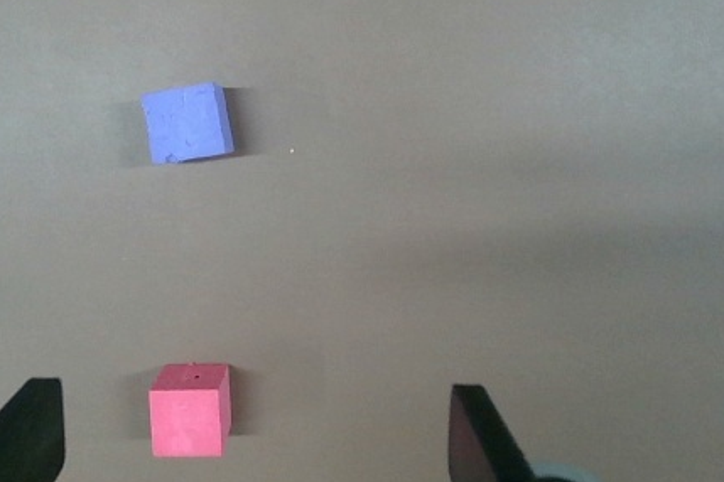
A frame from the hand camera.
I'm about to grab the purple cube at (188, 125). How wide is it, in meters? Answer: 0.069 meters.
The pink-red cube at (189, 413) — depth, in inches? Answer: 21.6 inches.
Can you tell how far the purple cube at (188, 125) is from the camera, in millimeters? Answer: 534 millimeters.
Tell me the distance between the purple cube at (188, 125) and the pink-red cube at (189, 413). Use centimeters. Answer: 24.2 centimeters.
